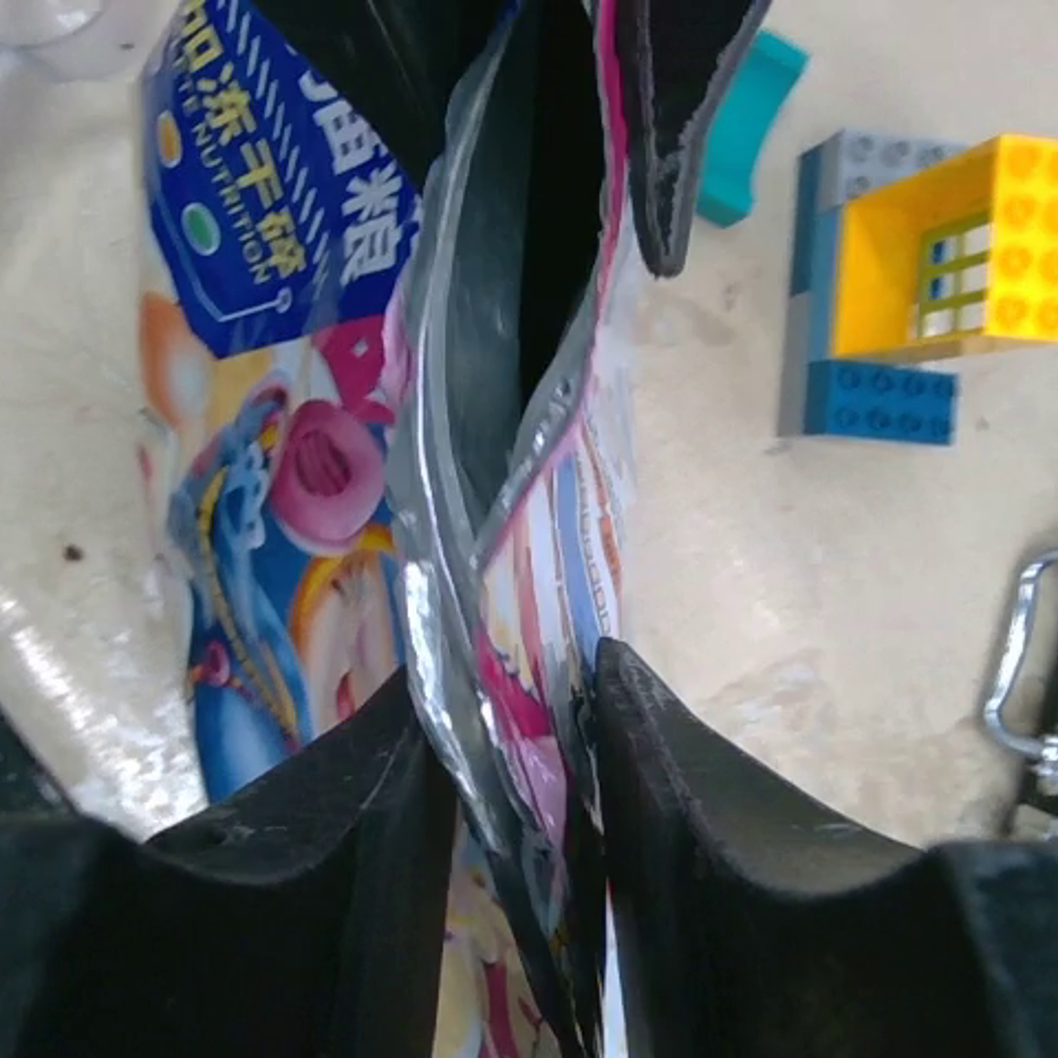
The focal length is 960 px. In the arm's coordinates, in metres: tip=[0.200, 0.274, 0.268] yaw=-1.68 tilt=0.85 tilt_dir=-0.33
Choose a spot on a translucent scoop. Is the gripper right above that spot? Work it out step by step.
Translucent scoop: at (49, 56)
Going straight down, the gripper lands at: (518, 712)
Gap right in the image ≈ -0.123 m
Gap up in the image ≈ 0.210 m
Image right, in the arm's axes = (cos(yaw), sin(yaw)) = (cos(-1.68), sin(-1.68)) = (-0.109, -0.994)
Image up, in the arm's axes = (-sin(yaw), cos(yaw)) = (0.994, -0.109)
Move = gap right × image right + gap up × image up = -0.123 × (-0.109, -0.994) + 0.210 × (0.994, -0.109) = (0.222, 0.099) m
Target = tip + move = (0.200, 0.274) + (0.222, 0.099) = (0.422, 0.373) m
Length of the move = √(0.222² + 0.099²) = 0.243 m
Lined up (within 0.02 m)? 0.243 ≥ 0.02, so no
